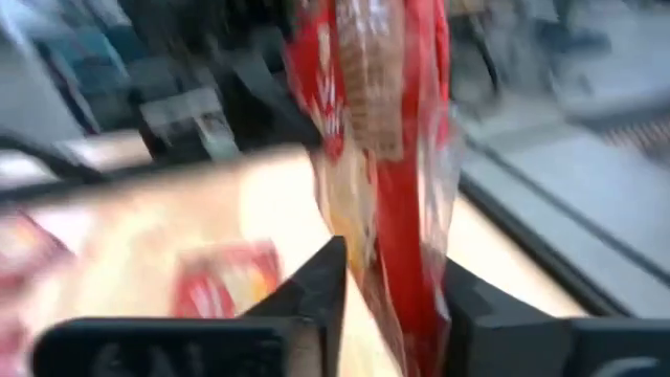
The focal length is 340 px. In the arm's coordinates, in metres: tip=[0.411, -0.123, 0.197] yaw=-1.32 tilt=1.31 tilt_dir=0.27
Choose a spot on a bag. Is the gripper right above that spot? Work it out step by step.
Bag: pixel (393, 157)
Going straight down, the gripper lands at: (369, 247)
Gap right in the image ≈ 0.005 m
Gap up in the image ≈ -0.012 m (as if seen from straight overhead; perspective puts the point's pixel above the landing spot)
Image right, in the arm's axes = (cos(yaw), sin(yaw)) = (cos(-1.32), sin(-1.32)) = (0.248, -0.969)
Image up, in the arm's axes = (-sin(yaw), cos(yaw)) = (0.969, 0.248)
Move = gap right * image right + gap up * image up = 0.005 * (0.248, -0.969) + (-0.012) * (0.969, 0.248) = (-0.010, -0.008) m
Goal = tip + move = (0.411, -0.123) + (-0.010, -0.008) = (0.401, -0.131) m
Distance to move = sqrt((-0.010)^2 + (-0.008)^2) = 0.013 m
Lined up (within 0.02 m)? 0.013 < 0.02, so yes
